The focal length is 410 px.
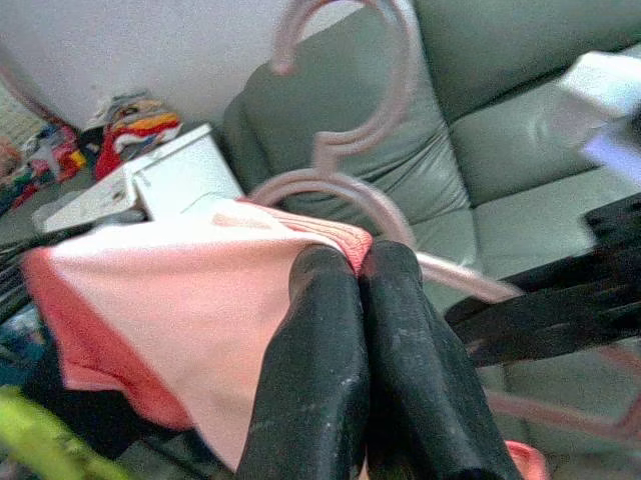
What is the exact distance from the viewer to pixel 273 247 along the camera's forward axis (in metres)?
0.10

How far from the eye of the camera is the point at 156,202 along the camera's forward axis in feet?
2.98

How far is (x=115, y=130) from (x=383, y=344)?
1.44m

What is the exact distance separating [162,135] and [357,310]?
54.11 inches

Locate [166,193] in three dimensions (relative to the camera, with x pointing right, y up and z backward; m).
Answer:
(-0.362, 0.104, -0.939)

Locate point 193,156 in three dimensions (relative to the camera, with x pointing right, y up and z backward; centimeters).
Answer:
(-33.3, 21.3, -104.7)

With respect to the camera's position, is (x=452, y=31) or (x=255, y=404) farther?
(x=452, y=31)

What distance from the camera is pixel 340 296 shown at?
0.07 meters

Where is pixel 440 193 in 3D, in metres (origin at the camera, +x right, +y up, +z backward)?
(0.294, 0.111, -1.000)

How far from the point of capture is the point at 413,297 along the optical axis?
0.227ft

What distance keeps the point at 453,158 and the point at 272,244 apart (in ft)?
3.30

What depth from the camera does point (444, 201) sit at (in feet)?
3.27

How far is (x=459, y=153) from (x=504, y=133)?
0.12m

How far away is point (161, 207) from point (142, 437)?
50.6 cm

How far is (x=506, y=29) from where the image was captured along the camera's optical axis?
880 millimetres

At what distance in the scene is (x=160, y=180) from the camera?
0.94 metres

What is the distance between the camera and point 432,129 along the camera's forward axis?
1.02 m

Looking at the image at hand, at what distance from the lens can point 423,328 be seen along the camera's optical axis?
0.203ft

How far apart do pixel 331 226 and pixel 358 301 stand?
33 millimetres

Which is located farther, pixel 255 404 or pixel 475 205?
pixel 475 205
